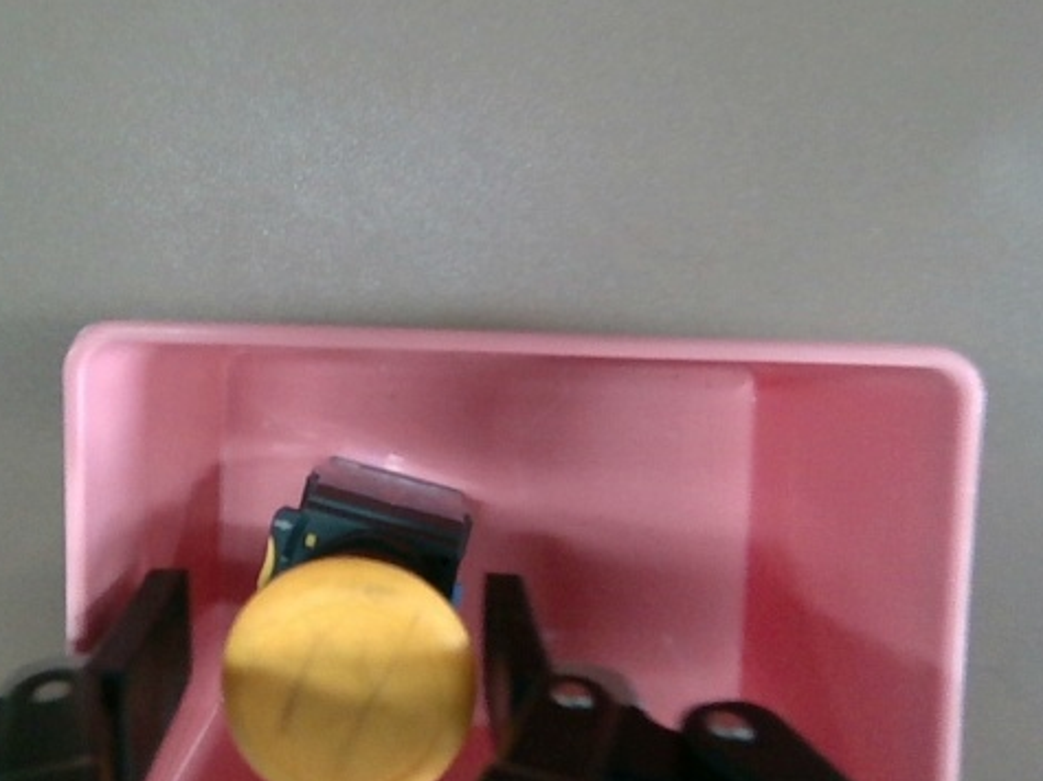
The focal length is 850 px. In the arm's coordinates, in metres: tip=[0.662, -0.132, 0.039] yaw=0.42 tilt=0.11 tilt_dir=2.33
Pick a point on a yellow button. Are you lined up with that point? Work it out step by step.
Yellow button: pixel (348, 681)
Going straight down, the gripper lands at: (340, 619)
Error right in the image: about 0.005 m
Error up in the image: about 0.003 m
Image right, in the arm's axes = (cos(yaw), sin(yaw)) = (cos(0.42), sin(0.42)) = (0.913, 0.408)
Image up, in the arm's axes = (-sin(yaw), cos(yaw)) = (-0.408, 0.913)
Move = error right * image right + error up * image up = 0.005 * (0.913, 0.408) + 0.003 * (-0.408, 0.913) = (0.003, 0.005) m
Goal = tip + move = (0.662, -0.132) + (0.003, 0.005) = (0.665, -0.127) m
Distance to move = sqrt(0.003^2 + 0.005^2) = 0.006 m
Lined up (within 0.02 m)? 0.006 < 0.02, so yes
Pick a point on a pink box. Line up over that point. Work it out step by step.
Pink box: pixel (831, 505)
Going straight down, the gripper lands at: (340, 619)
Error right in the image: about 0.099 m
Error up in the image: about 0.019 m
Image right, in the arm's axes = (cos(yaw), sin(yaw)) = (cos(0.42), sin(0.42)) = (0.913, 0.408)
Image up, in the arm's axes = (-sin(yaw), cos(yaw)) = (-0.408, 0.913)
Move = error right * image right + error up * image up = 0.099 * (0.913, 0.408) + 0.019 * (-0.408, 0.913) = (0.083, 0.058) m
Goal = tip + move = (0.662, -0.132) + (0.083, 0.058) = (0.745, -0.074) m
Distance to move = sqrt(0.083^2 + 0.058^2) = 0.101 m
Lined up to begin with (within 0.02 m)? 0.101 >= 0.02, so no
